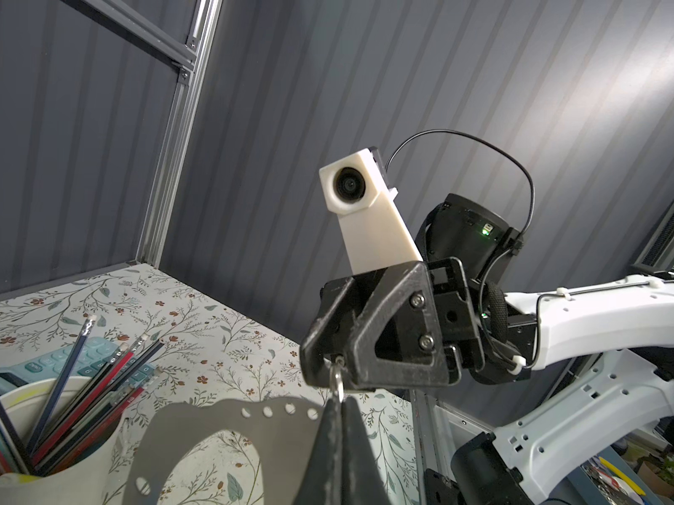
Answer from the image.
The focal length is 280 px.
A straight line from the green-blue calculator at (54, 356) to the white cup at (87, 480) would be 23.0 cm long.
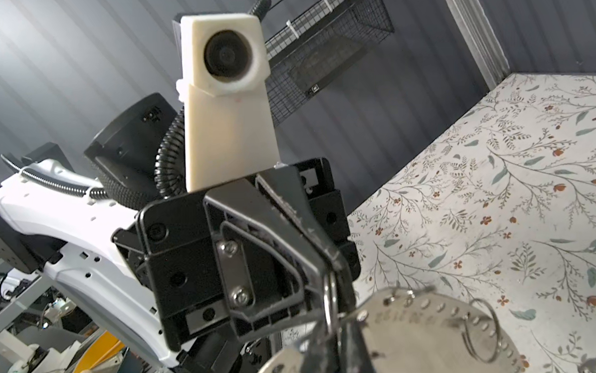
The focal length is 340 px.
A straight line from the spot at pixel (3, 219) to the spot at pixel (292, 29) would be 52.6 cm long.
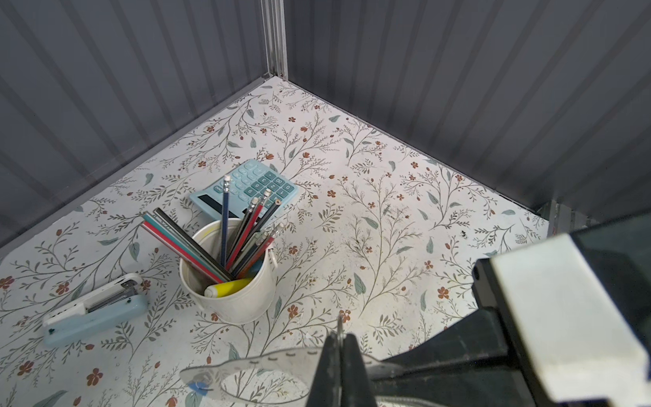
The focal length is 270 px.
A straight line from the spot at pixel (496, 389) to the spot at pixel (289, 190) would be 41.4 cm long.
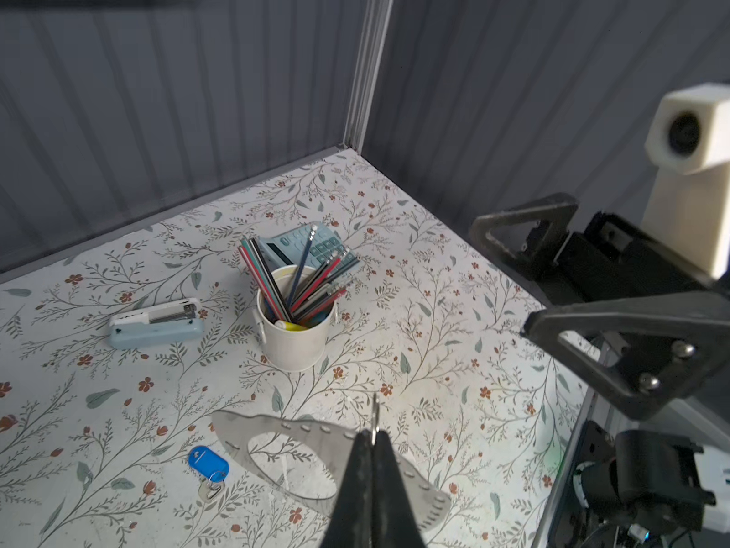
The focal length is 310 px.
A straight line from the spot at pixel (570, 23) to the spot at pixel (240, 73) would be 52.2 cm long.
